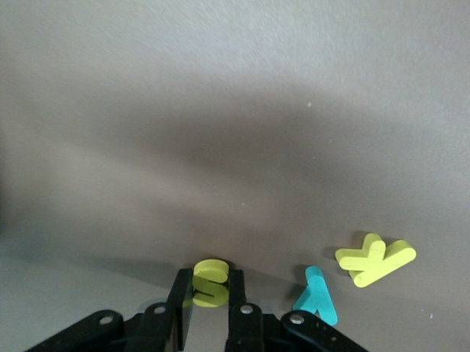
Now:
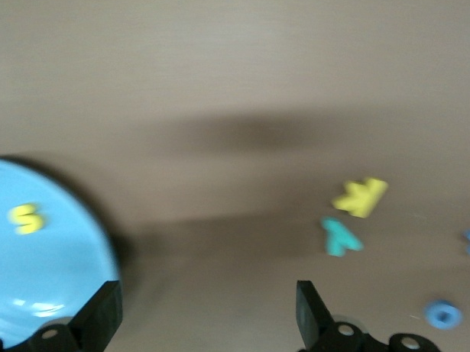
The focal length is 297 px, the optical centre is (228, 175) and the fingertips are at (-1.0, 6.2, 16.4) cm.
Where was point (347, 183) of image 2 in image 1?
[369, 237]
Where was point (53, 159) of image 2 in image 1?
out of view
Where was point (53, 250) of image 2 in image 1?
out of view
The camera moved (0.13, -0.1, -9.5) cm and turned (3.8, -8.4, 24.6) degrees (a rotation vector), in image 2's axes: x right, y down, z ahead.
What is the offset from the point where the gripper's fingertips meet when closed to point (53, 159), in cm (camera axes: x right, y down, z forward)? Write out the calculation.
Match in image 1: out of view, so can't triangulate
Estimated depth: about 23.3 cm
Right of the camera: about -13.9 cm
Down from the camera: about -1.3 cm
Offset = (right, down, depth) - fingertips = (-13.9, -1.3, 23.3) - (-1.0, 6.2, 16.4) = (-12.9, -7.5, 6.9) cm
Is that point where the fingertips would close? no
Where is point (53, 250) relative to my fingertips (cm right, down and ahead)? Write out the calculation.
Match in image 1: out of view, so can't triangulate
Estimated depth: about 24.6 cm
Right of the camera = (x - centre x) * depth / focal length = (53 - 228) * 24.6 / 297 = -14.5 cm
Down from the camera = (y - centre y) * depth / focal length = (250 - 175) * 24.6 / 297 = 6.2 cm
Offset = (right, down, depth) - fingertips = (-14.5, 6.2, 24.6) - (-1.0, 6.2, 16.4) = (-13.5, 0.0, 8.2) cm
Is that point where the fingertips would close? no
